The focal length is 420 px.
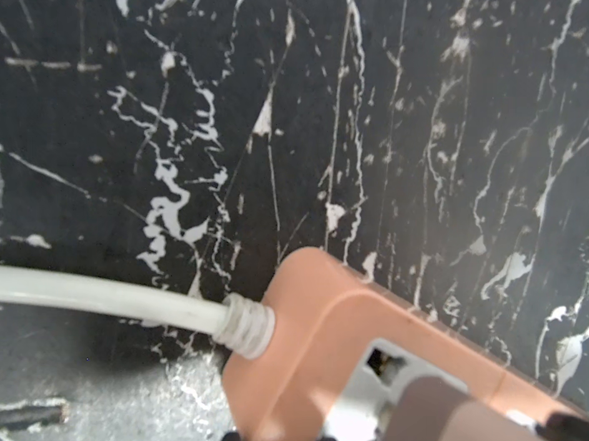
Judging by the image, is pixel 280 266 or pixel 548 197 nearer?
pixel 280 266

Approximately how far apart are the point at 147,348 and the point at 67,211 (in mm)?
39

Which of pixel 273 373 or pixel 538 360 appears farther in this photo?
pixel 538 360

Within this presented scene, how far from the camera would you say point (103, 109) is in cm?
9.7

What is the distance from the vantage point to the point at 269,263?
0.118 meters

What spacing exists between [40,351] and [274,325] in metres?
0.059

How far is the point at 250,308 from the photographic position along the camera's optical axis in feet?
0.349

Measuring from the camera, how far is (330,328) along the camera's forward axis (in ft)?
0.302

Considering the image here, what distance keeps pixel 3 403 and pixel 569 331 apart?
0.187 metres

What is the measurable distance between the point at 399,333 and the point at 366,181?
4.3 centimetres

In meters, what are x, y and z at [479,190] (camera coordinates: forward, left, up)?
(0.135, -0.058, 0.009)

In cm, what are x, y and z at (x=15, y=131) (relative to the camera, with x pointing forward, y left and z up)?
(9.2, 6.2, 1.9)

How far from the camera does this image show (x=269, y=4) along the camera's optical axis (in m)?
0.104

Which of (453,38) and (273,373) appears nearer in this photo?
(273,373)

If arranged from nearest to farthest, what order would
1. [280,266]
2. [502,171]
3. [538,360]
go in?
[280,266]
[502,171]
[538,360]

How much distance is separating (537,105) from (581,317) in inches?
3.16

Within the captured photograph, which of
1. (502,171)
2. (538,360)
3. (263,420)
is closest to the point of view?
(263,420)

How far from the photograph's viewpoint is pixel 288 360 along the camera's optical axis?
0.094 meters

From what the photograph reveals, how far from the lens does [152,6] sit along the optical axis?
0.096 metres

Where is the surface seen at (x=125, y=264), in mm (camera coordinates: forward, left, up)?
(105, 43, -10)

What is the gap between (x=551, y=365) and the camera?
16.2 centimetres

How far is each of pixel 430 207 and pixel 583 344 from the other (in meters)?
0.093

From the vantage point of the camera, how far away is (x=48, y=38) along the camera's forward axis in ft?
0.298
